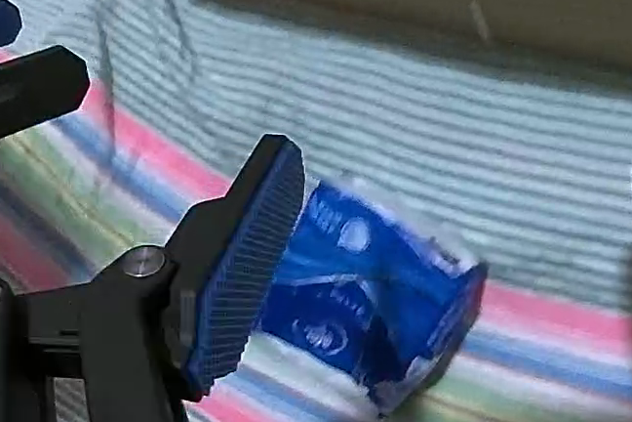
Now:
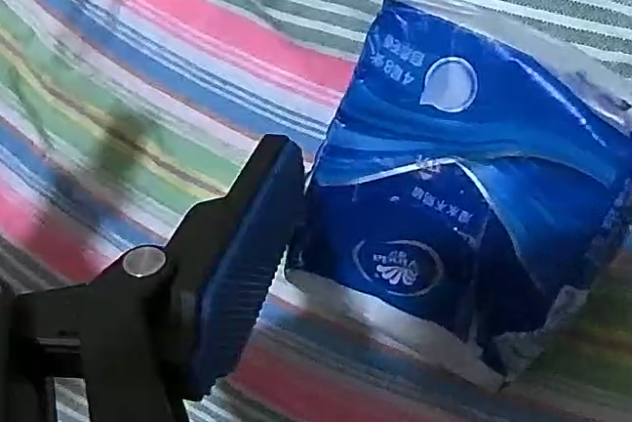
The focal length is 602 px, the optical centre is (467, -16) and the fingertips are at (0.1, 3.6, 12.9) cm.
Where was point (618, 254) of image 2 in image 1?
[450, 347]
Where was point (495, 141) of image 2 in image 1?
[380, 270]
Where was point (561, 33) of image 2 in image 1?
[412, 211]
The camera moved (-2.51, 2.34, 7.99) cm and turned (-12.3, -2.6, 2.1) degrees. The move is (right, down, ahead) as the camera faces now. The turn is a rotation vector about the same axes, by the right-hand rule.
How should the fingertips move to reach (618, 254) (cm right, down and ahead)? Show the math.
In image 1: (450, 347)
Lens distortion: too large to triangulate
Estimated depth ≈ 11.5 cm
Right of the camera ≈ 3.2 cm
Down from the camera ≈ 5.7 cm
Offset = (right, down, depth) - fingertips = (3.2, 5.7, 11.5) - (0.1, 3.6, 12.9) = (3.1, 2.1, -1.4) cm
Between the fingers? maybe
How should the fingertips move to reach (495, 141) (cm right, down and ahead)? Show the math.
In image 1: (380, 270)
Lens distortion: too large to triangulate
Estimated depth ≈ 10.0 cm
Right of the camera = (x - centre x) × depth / focal length = (495 - 467) × 10.0 / 602 = 0.5 cm
Down from the camera = (y - centre y) × depth / focal length = (141 - (-16)) × 10.0 / 602 = 2.6 cm
Offset = (right, down, depth) - fingertips = (0.5, 2.6, 10.0) - (0.1, 3.6, 12.9) = (0.4, -1.0, -2.9) cm
Between the fingers? maybe
